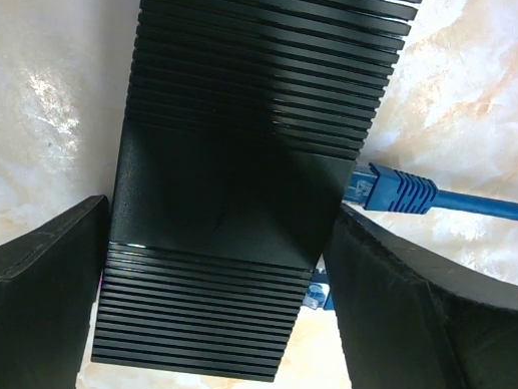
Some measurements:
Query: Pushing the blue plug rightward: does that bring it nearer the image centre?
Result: no
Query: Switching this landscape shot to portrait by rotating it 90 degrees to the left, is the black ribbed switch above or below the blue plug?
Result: below
